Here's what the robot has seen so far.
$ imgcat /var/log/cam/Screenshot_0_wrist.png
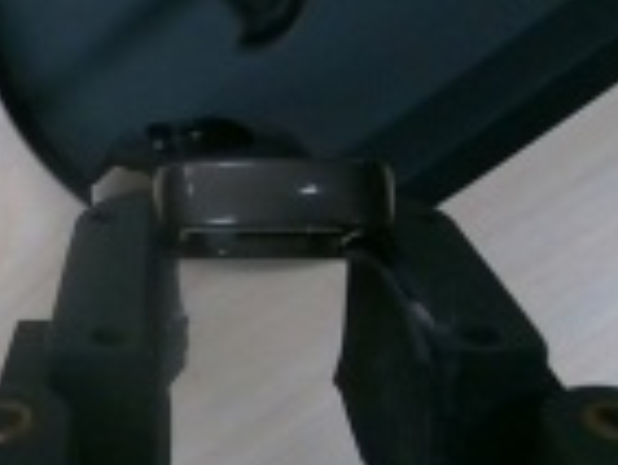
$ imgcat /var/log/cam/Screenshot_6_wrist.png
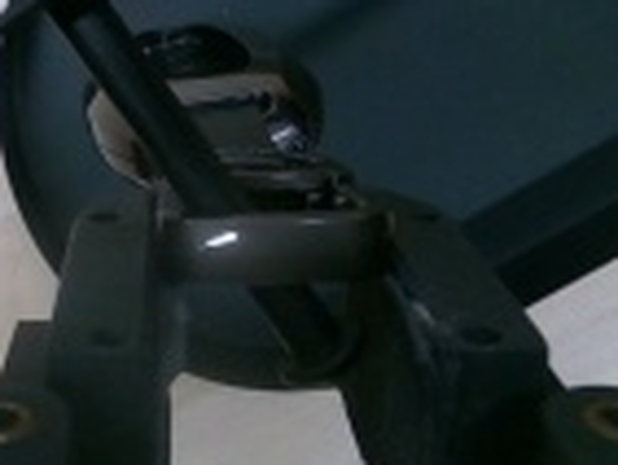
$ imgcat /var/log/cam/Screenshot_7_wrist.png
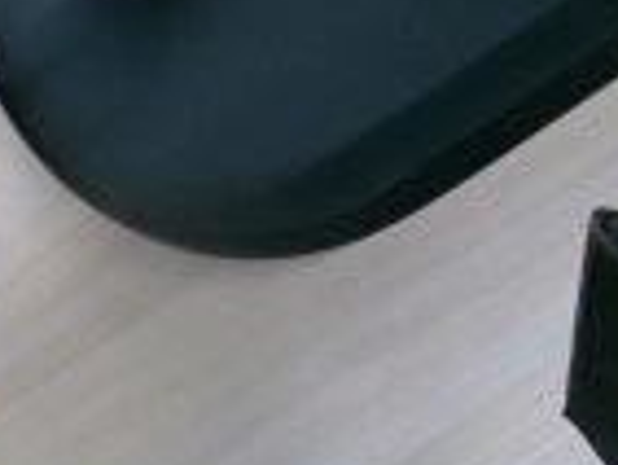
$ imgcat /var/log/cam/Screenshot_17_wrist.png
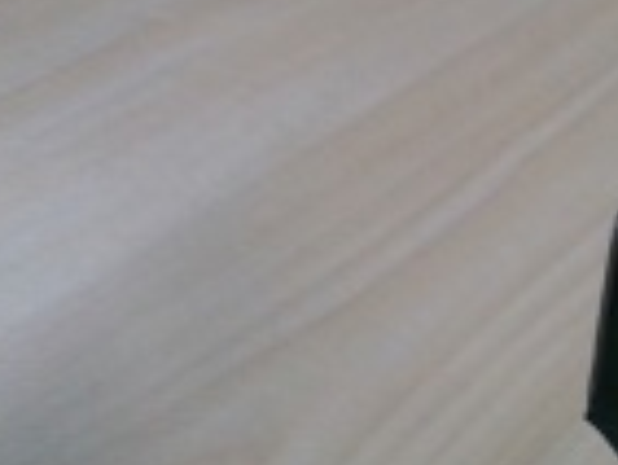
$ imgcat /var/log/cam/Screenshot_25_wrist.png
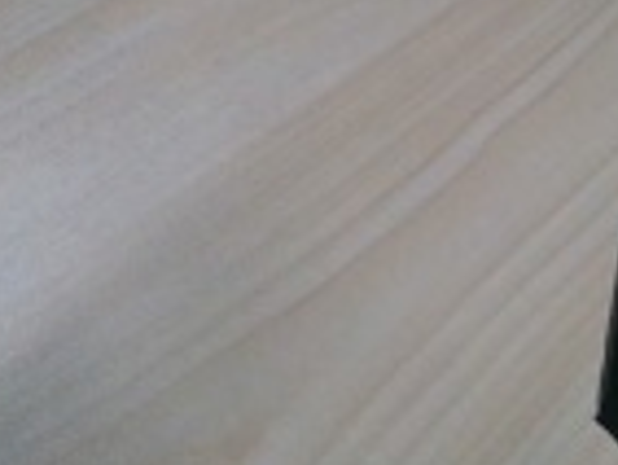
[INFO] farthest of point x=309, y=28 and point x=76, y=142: point x=309, y=28
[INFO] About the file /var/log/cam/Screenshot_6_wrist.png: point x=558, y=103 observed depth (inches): 10.8
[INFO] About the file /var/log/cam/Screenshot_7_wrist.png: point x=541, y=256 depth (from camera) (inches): 11.8
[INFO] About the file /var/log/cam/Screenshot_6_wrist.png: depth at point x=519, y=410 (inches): 3.1
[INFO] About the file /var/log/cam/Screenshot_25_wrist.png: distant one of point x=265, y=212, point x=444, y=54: point x=444, y=54
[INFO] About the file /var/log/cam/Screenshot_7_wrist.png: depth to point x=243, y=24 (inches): 10.3
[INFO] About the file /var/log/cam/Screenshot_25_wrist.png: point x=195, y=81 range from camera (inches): 6.8
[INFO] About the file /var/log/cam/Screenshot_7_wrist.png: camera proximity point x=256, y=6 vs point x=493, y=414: point x=256, y=6
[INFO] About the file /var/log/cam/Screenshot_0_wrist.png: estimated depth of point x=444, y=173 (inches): 11.2
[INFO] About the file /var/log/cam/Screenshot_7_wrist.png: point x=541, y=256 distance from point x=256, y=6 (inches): 4.5
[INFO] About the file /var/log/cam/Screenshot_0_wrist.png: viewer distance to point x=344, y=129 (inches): 10.9
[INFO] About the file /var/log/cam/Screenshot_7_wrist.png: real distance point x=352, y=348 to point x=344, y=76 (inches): 3.1
